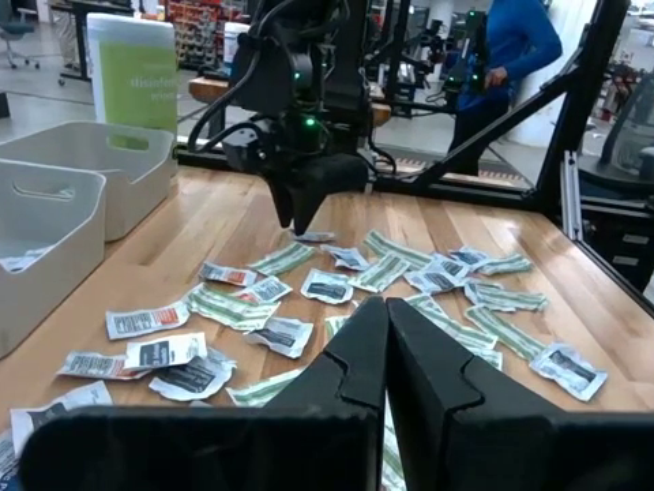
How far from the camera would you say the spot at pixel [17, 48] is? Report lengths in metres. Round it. 4.76 metres.
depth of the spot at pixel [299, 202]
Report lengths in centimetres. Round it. 50 centimetres.
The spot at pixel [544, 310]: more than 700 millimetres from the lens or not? No.
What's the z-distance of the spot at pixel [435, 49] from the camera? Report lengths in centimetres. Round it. 237 centimetres.
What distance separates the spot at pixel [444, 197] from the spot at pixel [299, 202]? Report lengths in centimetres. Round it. 34 centimetres.
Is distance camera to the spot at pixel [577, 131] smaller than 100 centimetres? Yes.
